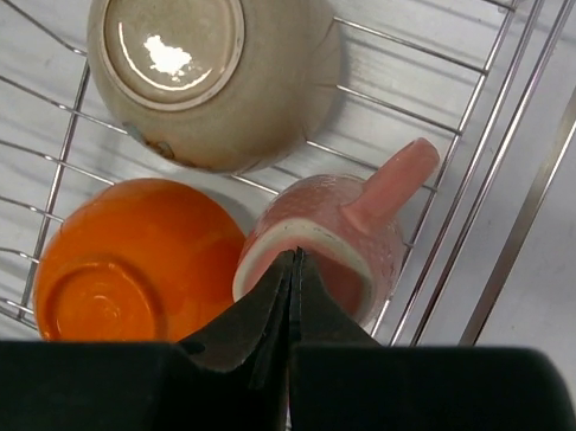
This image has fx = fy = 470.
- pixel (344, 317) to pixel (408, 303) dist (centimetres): 17.9
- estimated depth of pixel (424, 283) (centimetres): 25.6
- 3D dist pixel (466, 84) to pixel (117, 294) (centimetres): 19.8
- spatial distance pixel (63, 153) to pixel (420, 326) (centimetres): 23.5
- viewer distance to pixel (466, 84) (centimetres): 23.7
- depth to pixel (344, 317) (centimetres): 9.2
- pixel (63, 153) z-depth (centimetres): 29.0
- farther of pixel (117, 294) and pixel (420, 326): pixel (420, 326)
